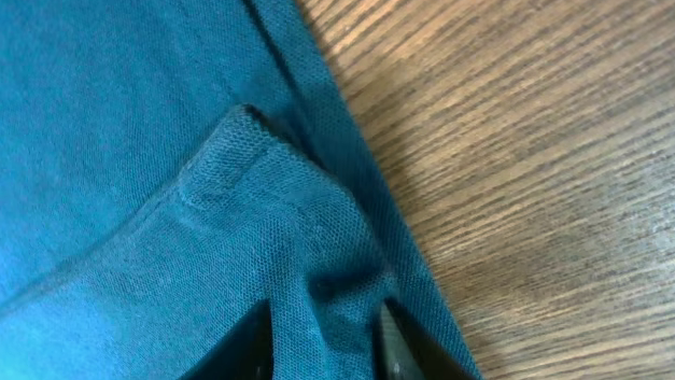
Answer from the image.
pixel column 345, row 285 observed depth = 10.6 cm
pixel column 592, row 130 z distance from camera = 7.8 cm
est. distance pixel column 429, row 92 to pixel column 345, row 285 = 6.0 cm
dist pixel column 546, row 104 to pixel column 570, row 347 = 6.3 cm
